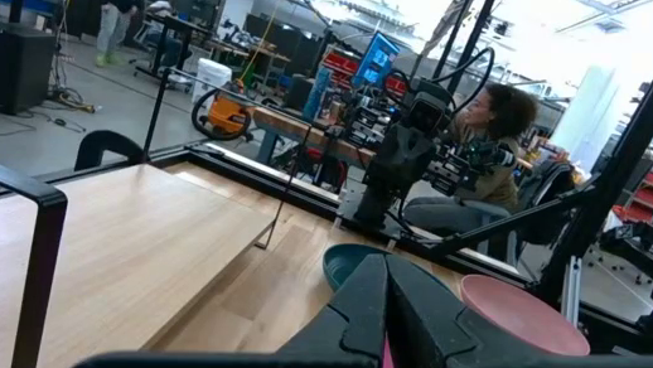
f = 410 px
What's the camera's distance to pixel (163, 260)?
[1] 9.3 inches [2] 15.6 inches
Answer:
2
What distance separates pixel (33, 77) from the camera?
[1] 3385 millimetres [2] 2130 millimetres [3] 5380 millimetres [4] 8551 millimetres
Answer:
1
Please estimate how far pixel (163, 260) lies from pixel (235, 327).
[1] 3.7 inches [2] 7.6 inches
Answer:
1
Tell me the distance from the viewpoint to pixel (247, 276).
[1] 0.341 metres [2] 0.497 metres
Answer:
2
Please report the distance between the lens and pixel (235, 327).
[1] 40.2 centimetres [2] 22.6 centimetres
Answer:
1
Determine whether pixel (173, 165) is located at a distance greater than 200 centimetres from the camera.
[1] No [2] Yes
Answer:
1
